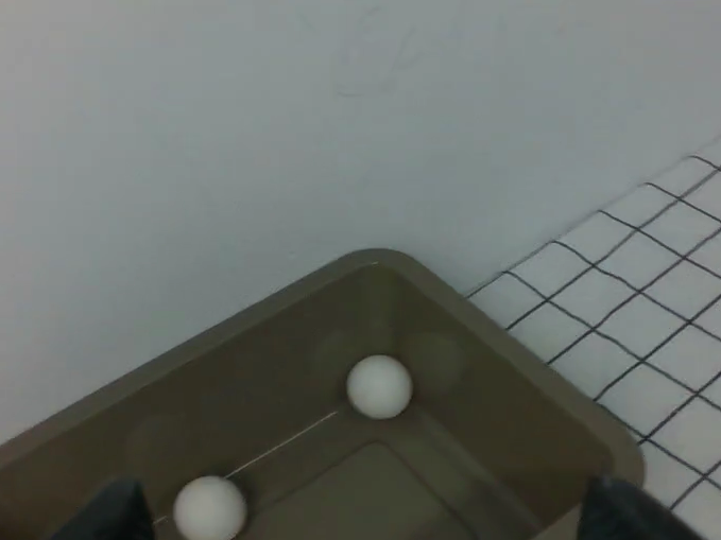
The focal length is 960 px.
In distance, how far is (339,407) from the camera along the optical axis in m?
0.615

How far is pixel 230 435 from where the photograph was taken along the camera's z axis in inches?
22.76

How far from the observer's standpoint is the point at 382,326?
23.88 inches

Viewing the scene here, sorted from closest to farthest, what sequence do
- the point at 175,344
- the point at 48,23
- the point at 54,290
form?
the point at 48,23
the point at 54,290
the point at 175,344

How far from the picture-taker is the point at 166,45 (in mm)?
437

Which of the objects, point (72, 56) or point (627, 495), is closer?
point (627, 495)

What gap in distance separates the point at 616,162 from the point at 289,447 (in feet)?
1.001

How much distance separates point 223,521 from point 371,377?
12.4cm

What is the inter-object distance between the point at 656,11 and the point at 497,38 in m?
0.131

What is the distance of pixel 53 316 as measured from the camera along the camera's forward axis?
486mm

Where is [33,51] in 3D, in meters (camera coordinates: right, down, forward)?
(-0.137, -0.091, 0.403)

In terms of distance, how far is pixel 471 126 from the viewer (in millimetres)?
583

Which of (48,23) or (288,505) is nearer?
(48,23)

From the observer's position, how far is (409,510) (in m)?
0.553

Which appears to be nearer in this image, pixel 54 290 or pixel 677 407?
pixel 54 290

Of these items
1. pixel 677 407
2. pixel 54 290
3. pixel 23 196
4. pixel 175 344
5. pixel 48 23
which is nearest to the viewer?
pixel 48 23

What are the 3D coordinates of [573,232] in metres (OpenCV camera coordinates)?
(0.157, -0.027, 0.709)

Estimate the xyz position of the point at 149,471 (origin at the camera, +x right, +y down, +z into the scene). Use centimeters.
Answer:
(-12.3, 11.8, 55.3)

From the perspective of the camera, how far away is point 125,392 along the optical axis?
519 mm

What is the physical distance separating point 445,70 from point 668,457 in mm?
259

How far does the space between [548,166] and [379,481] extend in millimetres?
238

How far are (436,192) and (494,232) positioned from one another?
0.239ft

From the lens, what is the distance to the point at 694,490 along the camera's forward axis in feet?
1.782
